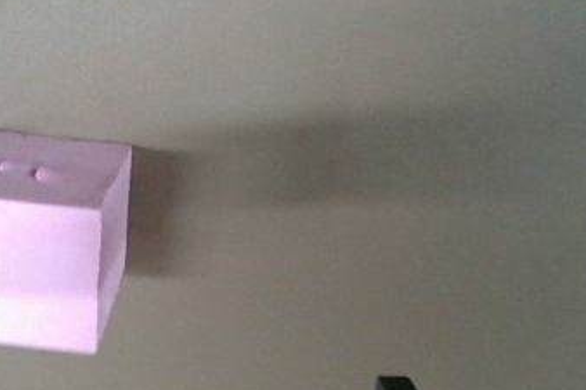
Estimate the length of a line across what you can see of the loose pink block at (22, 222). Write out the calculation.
Physical size ≈ 8.3 cm
Opposite edges: (9, 346), (32, 134)
Size in pixels = sqrt((32 - 9)^2 + (346 - 134)^2) = 213 px
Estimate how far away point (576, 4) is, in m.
0.247
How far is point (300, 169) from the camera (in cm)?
27.7
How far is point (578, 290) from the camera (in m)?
0.290
